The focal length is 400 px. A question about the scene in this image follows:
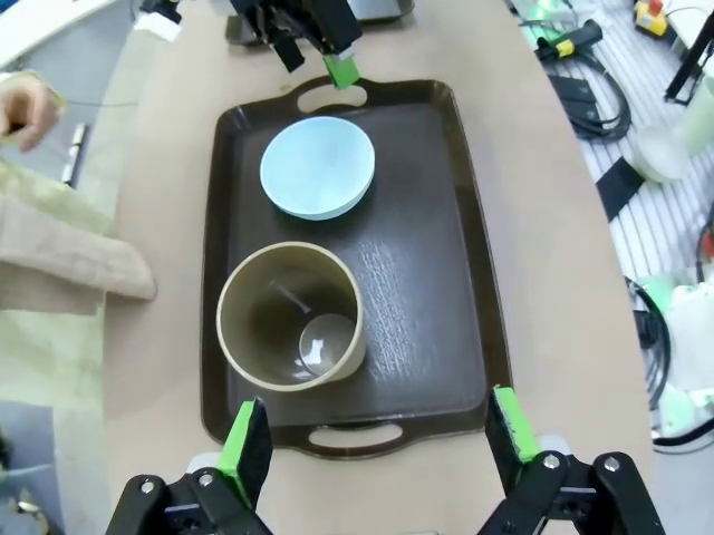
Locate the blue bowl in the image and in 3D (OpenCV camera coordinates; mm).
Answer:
[318, 167], at (-36, -102, 382)

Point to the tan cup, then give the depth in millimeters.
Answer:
(292, 315), 342 millimeters

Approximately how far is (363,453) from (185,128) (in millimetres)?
454

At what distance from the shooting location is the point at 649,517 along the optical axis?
0.061 metres

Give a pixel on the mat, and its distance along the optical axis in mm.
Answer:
[67, 262], 326 mm

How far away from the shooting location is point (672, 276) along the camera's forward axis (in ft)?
1.622

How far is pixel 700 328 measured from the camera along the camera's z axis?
0.385 metres

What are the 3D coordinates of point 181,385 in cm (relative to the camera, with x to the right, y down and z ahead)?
(-18.1, 11.6, 38.2)

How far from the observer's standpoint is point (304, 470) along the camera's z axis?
346 mm

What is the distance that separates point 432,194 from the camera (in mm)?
420

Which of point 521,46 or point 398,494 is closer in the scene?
point 398,494

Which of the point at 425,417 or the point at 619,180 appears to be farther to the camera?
the point at 619,180

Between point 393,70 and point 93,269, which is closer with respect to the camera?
point 93,269

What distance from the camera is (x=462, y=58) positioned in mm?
485

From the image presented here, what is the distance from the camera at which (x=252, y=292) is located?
26.1 cm

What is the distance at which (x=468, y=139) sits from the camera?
0.441 meters

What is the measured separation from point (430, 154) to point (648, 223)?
1.328ft

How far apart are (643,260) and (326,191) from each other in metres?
0.495

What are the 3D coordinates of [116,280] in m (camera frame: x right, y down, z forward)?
(-0.253, 0.008, 0.377)

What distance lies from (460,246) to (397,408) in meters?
0.170
